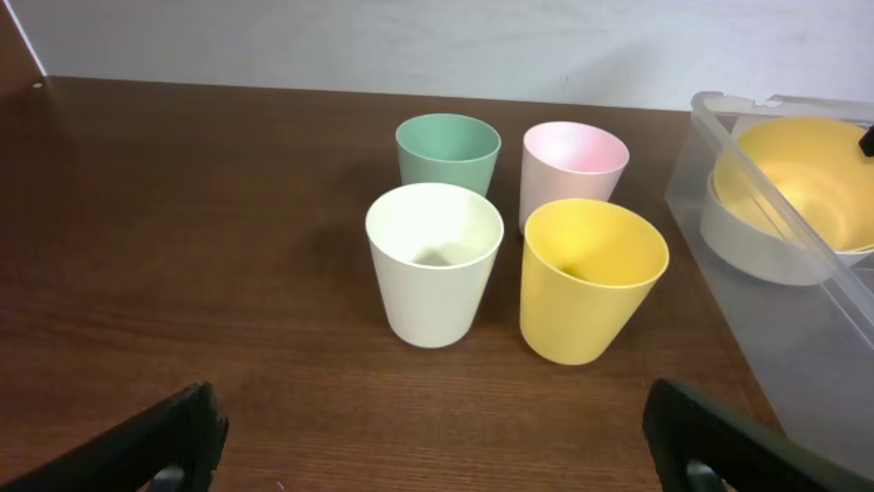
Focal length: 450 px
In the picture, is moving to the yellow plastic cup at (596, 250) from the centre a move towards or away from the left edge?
Away from
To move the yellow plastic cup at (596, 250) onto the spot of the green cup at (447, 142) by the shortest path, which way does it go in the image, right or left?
Left
